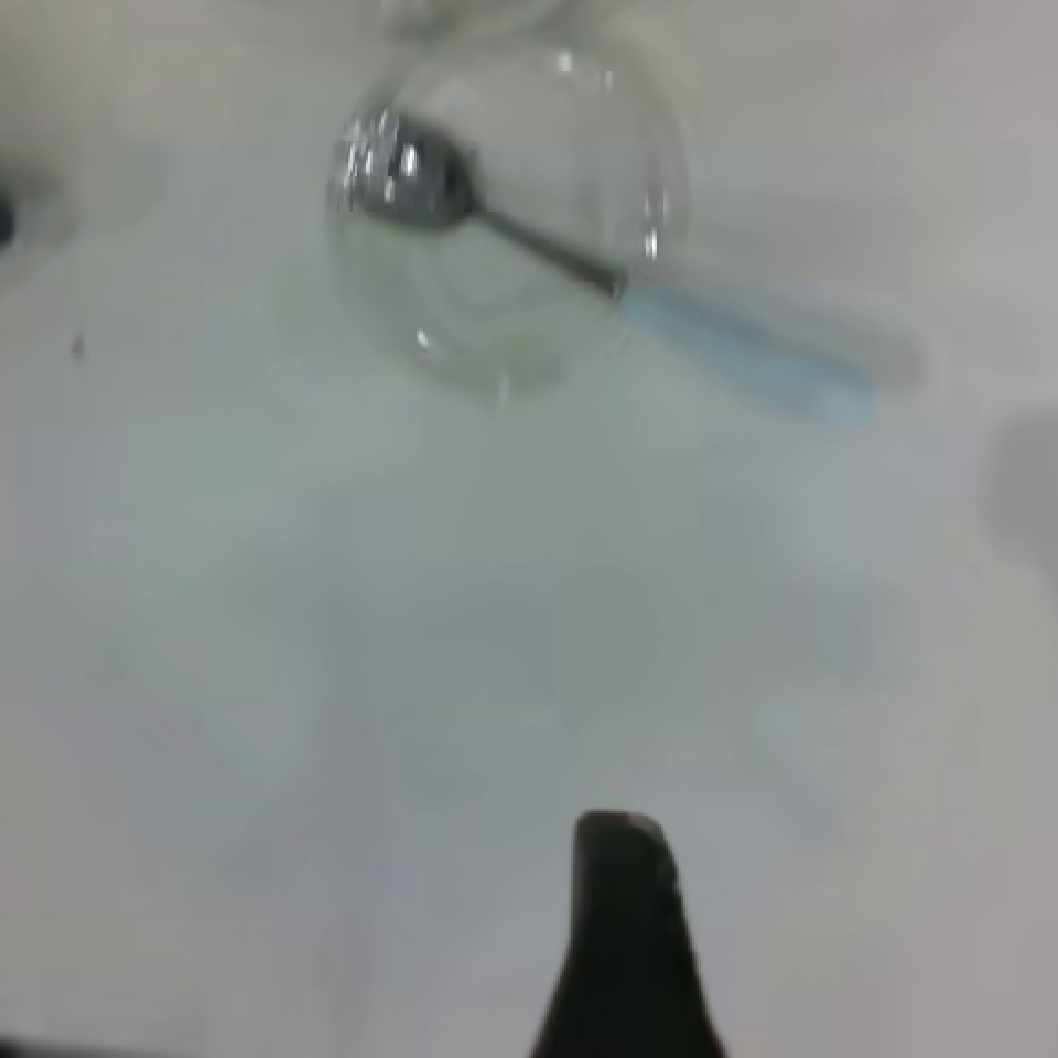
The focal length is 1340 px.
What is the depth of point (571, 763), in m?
0.345
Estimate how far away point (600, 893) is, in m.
0.106
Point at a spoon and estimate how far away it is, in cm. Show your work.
Location: (408, 175)
Endpoints: (349, 147), (871, 390)
Size in the image = sqrt((871 - 349)^2 + (390 - 147)^2) = 576 px
Real size: about 13.6 cm
Distance = focal length * real size / size in the image = 1340 * 13.6 / 576 = 31.6 cm
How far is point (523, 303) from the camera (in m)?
0.319
